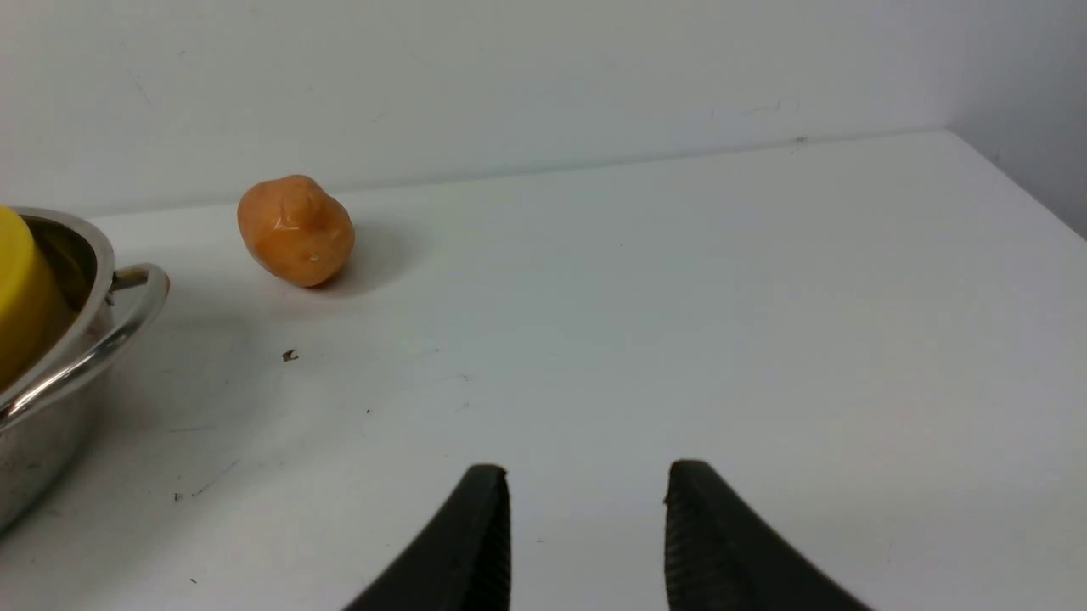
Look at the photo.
The real width of the potato is roughly 62 millimeters.
